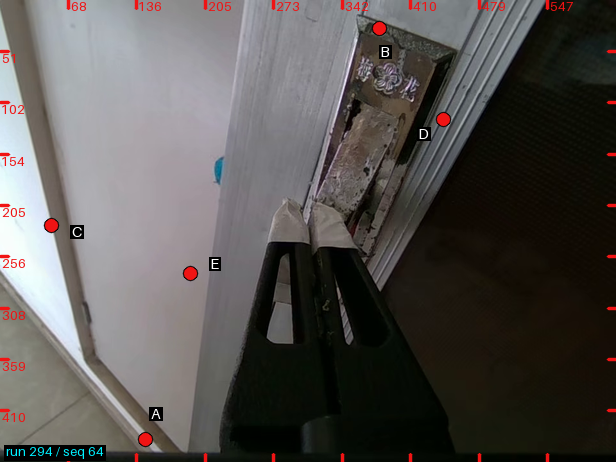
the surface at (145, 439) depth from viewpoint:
107 cm
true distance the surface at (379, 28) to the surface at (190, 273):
59 cm
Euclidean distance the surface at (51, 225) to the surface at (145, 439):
62 cm
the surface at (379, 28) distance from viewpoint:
11 cm
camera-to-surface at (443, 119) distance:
12 cm
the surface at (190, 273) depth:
65 cm
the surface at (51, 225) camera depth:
90 cm
